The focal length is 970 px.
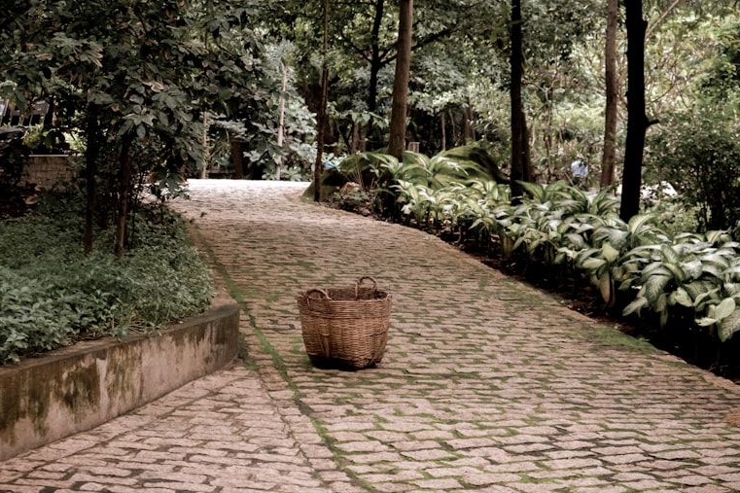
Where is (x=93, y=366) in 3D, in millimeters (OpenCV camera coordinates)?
(-1498, 649, 5362)

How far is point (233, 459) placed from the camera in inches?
196

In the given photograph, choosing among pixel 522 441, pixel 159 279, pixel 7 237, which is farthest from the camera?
pixel 7 237

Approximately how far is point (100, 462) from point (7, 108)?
12.2 metres

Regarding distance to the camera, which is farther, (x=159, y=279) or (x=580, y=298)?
(x=580, y=298)

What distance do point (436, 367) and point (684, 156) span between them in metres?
5.34

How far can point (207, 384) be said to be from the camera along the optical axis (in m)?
6.39

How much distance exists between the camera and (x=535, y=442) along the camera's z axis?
5492 mm

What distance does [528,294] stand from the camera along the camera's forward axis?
32.7ft

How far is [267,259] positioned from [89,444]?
18.5 ft

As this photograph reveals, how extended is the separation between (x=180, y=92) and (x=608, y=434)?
334 centimetres

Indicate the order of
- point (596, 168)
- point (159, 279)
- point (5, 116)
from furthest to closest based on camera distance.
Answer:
point (596, 168) → point (5, 116) → point (159, 279)

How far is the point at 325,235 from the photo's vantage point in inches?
493

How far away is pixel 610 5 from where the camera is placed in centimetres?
1393

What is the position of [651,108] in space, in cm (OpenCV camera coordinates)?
(491, -241, 1681)

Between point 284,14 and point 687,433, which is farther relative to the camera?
point 284,14

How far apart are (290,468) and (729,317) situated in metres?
3.85

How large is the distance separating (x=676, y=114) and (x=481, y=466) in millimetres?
7671

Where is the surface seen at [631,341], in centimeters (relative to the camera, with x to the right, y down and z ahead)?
(226, 82, 834)

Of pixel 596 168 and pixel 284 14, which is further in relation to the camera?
pixel 596 168

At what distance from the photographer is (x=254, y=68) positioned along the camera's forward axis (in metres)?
6.83

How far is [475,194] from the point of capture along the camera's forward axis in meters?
13.5

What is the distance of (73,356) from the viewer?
521 centimetres
